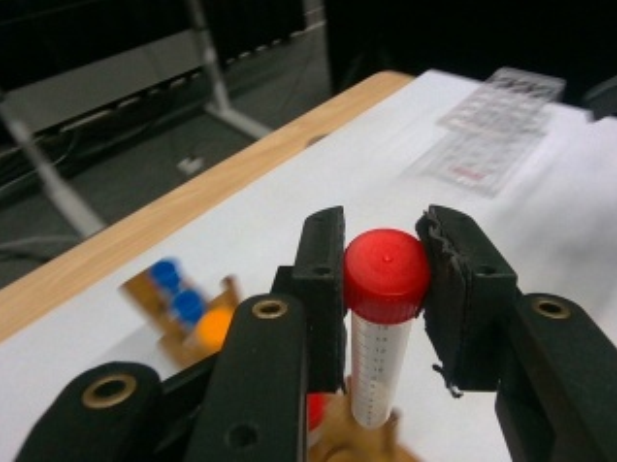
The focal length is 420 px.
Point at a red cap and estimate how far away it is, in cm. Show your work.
Pixel: (387, 272)
Edge pixels: (387, 230), (387, 323)
Size in pixels = 323 - 230 = 93 px
Physical size ≈ 2.0 cm
Depth = focal length * physical size / size in pixels = 420 * 2.0 / 93 = 9.0 cm
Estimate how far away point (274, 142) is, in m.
0.615
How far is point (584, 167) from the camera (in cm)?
48.9
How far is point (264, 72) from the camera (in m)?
2.274
